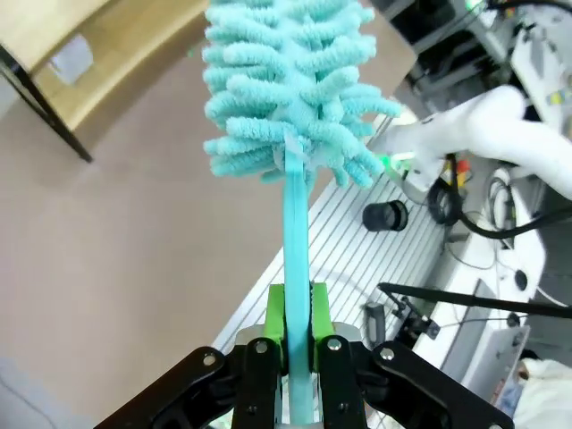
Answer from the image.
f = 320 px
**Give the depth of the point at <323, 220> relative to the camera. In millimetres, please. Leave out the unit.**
832

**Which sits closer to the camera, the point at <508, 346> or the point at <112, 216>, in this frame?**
point at <112, 216>

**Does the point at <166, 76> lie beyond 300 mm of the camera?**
Yes.

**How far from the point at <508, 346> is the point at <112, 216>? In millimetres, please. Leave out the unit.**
1161

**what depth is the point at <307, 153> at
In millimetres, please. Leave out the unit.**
120

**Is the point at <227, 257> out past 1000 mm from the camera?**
No.

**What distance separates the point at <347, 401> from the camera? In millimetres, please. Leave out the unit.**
80

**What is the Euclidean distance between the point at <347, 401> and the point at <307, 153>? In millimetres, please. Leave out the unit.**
86

